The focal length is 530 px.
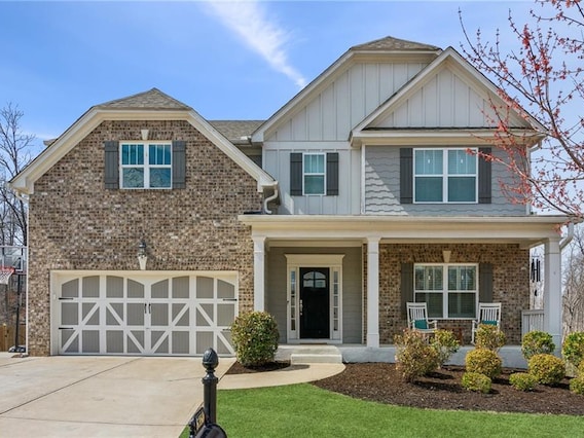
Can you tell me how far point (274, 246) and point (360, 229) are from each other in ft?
10.1

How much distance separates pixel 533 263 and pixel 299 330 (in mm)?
7456

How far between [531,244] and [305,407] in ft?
29.2

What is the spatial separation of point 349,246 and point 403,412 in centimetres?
744

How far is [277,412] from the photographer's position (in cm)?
766

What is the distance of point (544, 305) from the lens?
12773 mm

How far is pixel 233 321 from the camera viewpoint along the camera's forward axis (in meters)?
12.9

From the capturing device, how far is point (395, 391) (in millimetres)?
9173

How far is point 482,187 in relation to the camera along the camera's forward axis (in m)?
13.7

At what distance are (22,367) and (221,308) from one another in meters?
4.65

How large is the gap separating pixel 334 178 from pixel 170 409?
8410 millimetres

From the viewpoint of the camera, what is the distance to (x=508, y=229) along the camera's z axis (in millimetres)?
12706

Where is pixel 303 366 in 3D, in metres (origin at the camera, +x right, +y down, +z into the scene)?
(0.26, 3.24, 11.65)

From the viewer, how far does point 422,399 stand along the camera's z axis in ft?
28.2

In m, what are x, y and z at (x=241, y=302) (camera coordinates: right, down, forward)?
(-1.27, 2.09, 13.25)

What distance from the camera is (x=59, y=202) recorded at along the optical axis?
44.0 feet

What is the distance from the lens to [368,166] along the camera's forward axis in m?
14.1

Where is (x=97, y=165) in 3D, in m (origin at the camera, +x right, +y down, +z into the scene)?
(-4.91, -1.36, 13.42)
